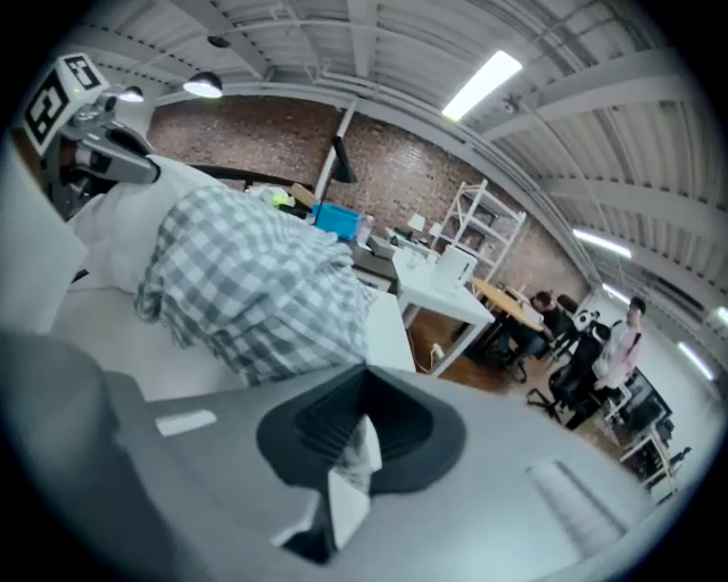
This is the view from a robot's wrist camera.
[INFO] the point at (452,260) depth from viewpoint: 0.816 metres
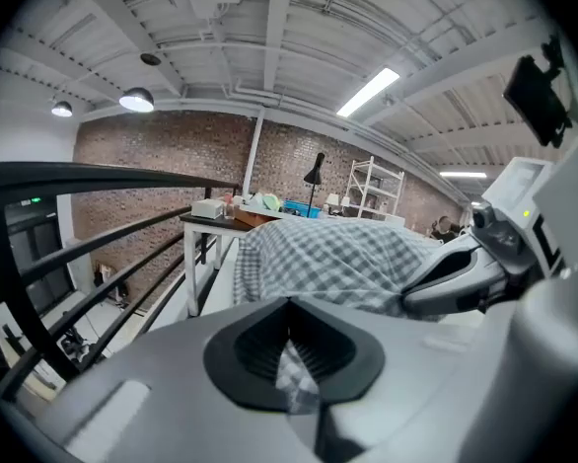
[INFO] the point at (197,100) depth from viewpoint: 1.993 metres
